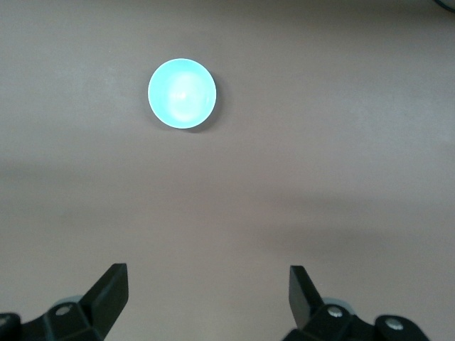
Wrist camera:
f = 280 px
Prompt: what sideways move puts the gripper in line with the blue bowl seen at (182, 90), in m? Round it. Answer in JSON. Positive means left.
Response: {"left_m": 0.07}

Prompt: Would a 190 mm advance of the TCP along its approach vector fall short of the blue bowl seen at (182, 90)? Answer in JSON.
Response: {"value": true}

